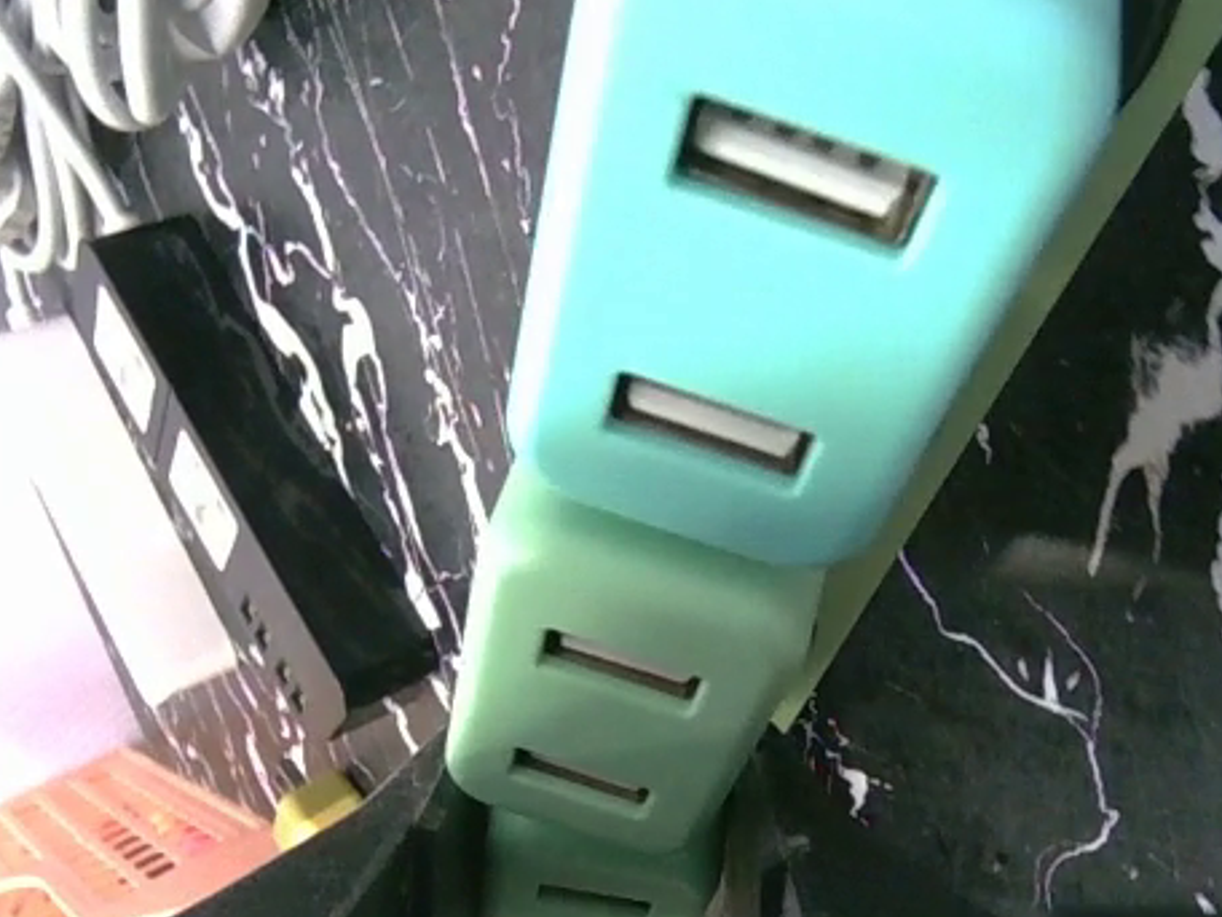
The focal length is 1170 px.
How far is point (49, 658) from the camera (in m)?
0.69
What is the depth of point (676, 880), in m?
0.13
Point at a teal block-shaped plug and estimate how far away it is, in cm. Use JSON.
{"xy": [631, 631], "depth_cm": 9.8}
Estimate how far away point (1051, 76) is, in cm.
6.3
